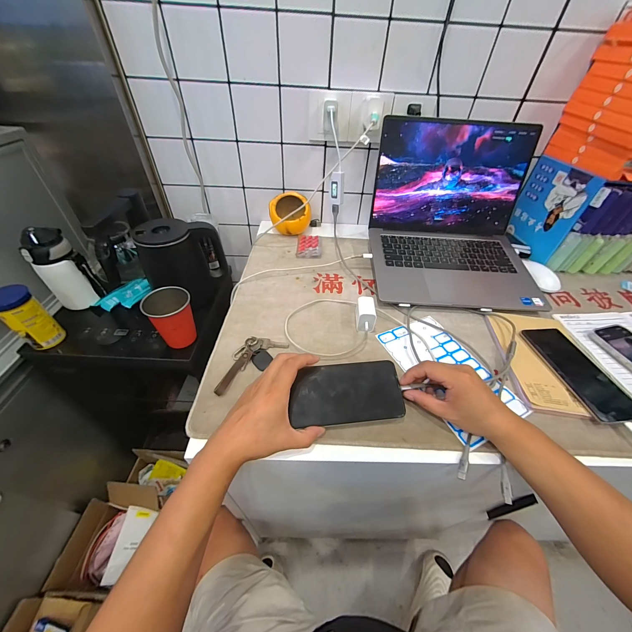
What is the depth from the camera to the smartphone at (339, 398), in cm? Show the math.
Edge pixels: (288, 401), (401, 391)
Physical size across the line of sight ≈ 14.5 cm
Size in the image = √((401 − 288)² + (401 − 391)²) = 113 px
Focal length ≈ 270 px
Depth = focal length × physical size ÷ size in the image = 270 × 14.5 ÷ 113 = 34.6 cm
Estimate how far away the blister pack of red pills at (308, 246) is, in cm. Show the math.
Edge pixels: (296, 246), (320, 246)
Physical size across the line of sight ≈ 5.5 cm
Size in the image = 320 − 296 = 24 px
Depth = focal length × physical size ÷ size in the image = 270 × 5.5 ÷ 24 = 61.9 cm
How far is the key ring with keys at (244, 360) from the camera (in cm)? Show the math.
Edge pixels: (215, 394), (286, 343)
Physical size across the line of sight ≈ 12.6 cm
Size in the image = √((286 − 215)² + (394 − 343)²) = 87 px
Depth = focal length × physical size ÷ size in the image = 270 × 12.6 ÷ 87 = 39.1 cm
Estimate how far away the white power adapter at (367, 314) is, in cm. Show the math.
Edge pixels: (366, 296), (366, 332)
Physical size across the line of sight ≈ 6.0 cm
Size in the image = 332 − 296 = 36 px
Depth = focal length × physical size ÷ size in the image = 270 × 6.0 ÷ 36 = 45.0 cm
